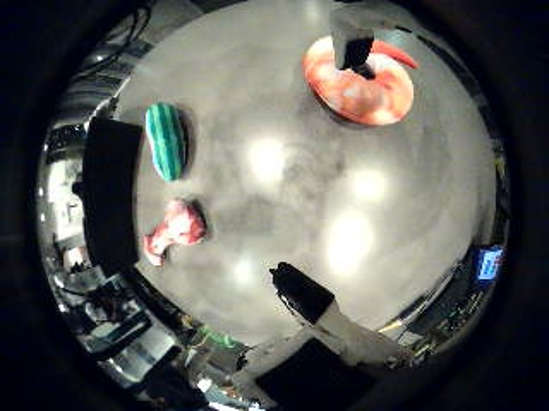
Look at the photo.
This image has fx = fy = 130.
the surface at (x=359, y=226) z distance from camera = 4.8 in
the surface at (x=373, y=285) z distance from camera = 4.9 in
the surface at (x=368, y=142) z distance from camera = 4.2 in
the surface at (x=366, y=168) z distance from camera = 4.4 in
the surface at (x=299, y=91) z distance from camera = 4.5 in
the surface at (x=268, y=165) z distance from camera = 5.2 in
